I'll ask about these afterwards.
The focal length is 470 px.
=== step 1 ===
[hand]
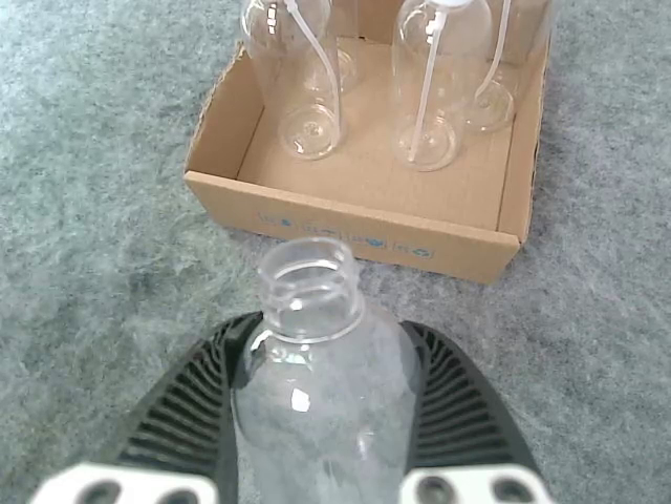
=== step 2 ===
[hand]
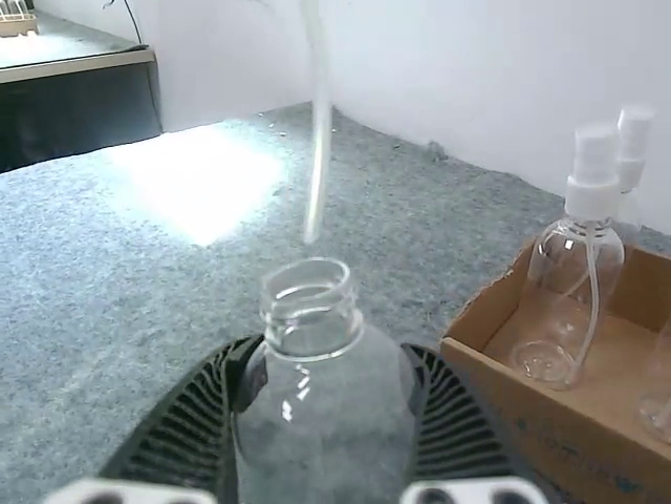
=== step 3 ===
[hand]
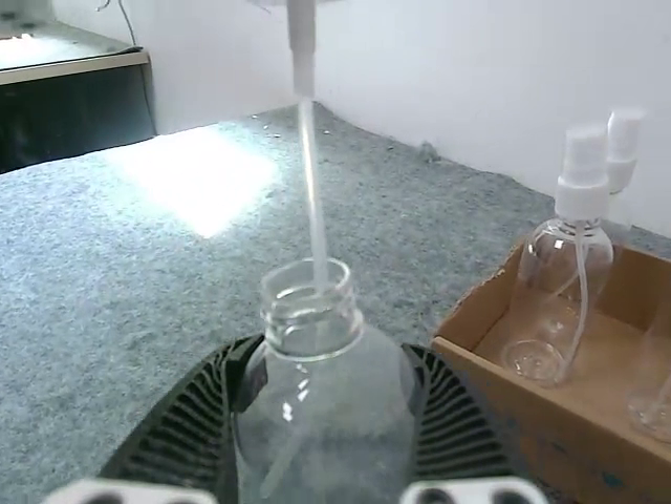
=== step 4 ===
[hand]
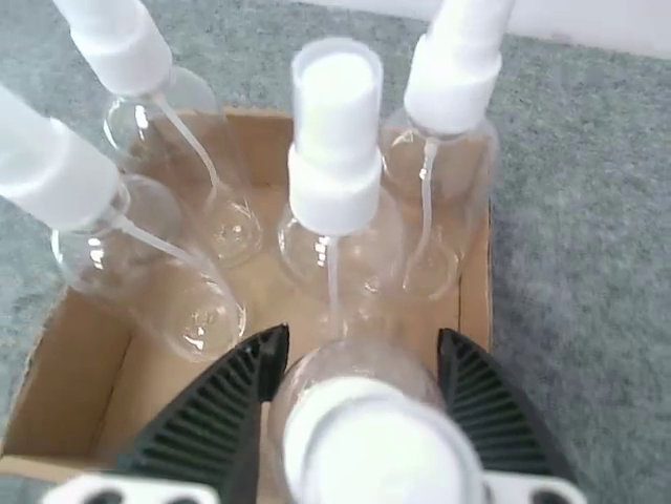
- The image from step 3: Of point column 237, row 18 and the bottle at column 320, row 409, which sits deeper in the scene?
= point column 237, row 18
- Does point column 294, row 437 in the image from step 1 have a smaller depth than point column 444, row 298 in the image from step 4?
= yes
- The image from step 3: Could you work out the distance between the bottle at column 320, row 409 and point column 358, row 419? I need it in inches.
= 0.3
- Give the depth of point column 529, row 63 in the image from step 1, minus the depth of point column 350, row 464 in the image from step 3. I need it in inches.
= 7.0
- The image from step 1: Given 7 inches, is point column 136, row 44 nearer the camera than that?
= no
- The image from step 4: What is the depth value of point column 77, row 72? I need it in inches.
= 12.3
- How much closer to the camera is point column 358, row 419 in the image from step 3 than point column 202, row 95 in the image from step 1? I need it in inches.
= 8.4
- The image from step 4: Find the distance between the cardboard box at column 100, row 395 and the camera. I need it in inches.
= 8.2
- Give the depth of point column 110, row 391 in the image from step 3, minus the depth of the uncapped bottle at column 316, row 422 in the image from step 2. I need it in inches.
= 6.6
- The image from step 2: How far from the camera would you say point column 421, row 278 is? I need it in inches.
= 15.9
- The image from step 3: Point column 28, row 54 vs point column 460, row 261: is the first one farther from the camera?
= yes
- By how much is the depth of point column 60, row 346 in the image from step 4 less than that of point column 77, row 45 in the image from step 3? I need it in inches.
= 37.9
